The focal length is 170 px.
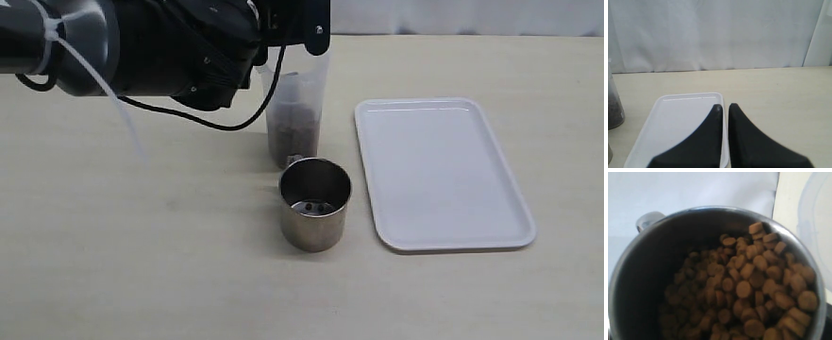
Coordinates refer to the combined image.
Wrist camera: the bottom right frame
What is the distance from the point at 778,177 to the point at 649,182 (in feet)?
0.867

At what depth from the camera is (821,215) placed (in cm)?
29.0

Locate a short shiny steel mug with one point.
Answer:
(654, 263)

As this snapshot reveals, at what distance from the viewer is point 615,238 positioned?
31.5cm

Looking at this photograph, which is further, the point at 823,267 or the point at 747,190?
the point at 747,190

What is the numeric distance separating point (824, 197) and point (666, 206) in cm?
27.5

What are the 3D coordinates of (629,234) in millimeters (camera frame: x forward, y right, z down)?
(321, -165, -26)

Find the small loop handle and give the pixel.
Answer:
(648,221)

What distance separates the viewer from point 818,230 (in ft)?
0.976

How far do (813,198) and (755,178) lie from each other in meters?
0.121

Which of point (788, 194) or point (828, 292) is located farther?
point (788, 194)

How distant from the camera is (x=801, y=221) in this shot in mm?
333

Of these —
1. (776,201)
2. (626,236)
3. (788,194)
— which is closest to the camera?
(626,236)

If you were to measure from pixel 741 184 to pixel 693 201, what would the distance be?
10.5cm

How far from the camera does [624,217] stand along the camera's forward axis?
1.018 feet

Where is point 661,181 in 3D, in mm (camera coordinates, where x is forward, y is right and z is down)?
(311, -104, -120)

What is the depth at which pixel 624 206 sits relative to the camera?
1.000ft

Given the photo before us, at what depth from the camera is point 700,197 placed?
1.118 ft

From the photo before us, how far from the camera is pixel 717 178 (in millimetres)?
338
